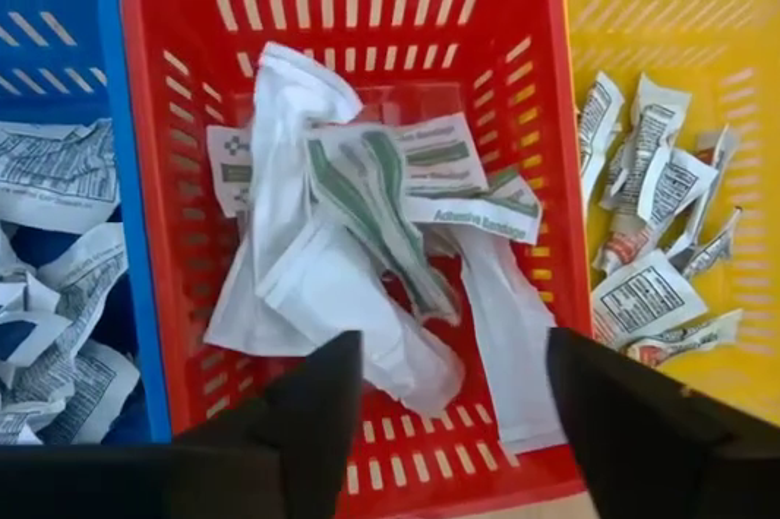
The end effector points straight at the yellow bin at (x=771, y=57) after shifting 12.5 cm right and 6.7 cm up.
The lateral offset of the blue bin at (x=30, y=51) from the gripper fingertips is 11.6 cm left.
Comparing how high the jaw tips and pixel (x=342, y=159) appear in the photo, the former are lower.
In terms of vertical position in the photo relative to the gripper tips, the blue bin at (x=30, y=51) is further up.
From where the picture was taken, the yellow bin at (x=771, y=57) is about 17.5 cm away.
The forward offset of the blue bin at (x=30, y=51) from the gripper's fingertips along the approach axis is 4.8 cm.
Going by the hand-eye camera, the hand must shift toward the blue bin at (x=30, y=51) up.
